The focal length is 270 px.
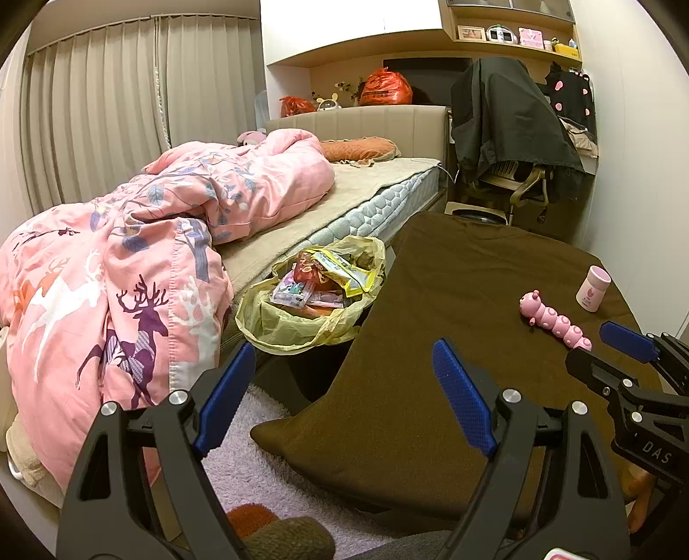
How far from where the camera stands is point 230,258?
49.5cm

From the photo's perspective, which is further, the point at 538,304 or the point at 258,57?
the point at 258,57

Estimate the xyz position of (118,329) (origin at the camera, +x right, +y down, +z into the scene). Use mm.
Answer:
(-291, 66, 247)

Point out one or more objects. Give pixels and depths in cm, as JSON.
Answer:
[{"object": "brown-covered table", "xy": [454, 302], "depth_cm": 35.5}, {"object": "yellow plastic trash bag", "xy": [302, 324], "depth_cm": 34.6}, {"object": "pink quilt", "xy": [128, 280], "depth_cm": 29.4}, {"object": "pale rug", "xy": [259, 454], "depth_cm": 25.4}]

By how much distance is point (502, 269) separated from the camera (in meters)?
0.42

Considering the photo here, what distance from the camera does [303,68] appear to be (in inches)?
76.10

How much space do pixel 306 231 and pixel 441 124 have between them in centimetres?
118.7

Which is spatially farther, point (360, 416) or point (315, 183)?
point (315, 183)

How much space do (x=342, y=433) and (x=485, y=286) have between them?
31.0 cm

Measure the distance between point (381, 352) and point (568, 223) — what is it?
1.79 metres

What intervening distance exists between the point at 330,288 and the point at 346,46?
1.96 m

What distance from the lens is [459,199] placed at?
5.574 ft

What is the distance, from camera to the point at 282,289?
423mm

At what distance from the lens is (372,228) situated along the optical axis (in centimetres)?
72.4

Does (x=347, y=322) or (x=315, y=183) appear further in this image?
(x=315, y=183)

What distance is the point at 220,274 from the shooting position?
0.37 m

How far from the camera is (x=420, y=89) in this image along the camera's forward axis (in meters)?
1.62

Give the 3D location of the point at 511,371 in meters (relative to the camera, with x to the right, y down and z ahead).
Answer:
(0.193, 0.106, 0.251)
